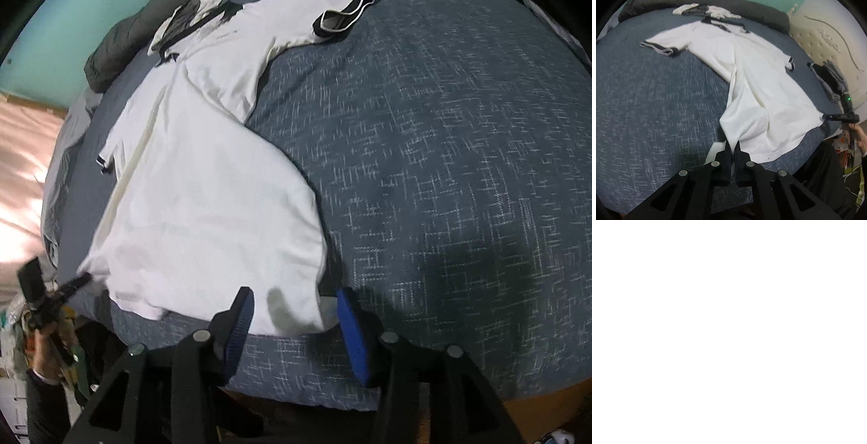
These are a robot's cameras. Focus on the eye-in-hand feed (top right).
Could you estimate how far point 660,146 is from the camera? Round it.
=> Roughly 5 inches from the viewpoint.
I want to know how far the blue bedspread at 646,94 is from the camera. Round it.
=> That's 6 inches.
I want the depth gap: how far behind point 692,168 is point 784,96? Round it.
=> Looks like 5 inches.
